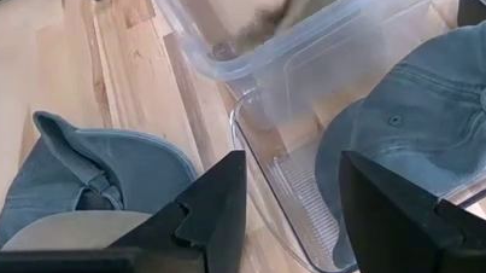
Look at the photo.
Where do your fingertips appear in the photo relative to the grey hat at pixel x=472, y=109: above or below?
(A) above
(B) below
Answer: B
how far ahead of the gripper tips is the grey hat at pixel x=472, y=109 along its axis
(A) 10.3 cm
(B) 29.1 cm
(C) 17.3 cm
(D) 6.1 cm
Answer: A
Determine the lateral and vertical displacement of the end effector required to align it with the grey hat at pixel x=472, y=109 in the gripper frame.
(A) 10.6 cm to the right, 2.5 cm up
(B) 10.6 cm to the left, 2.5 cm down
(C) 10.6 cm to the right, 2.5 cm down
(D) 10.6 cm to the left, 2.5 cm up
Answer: C
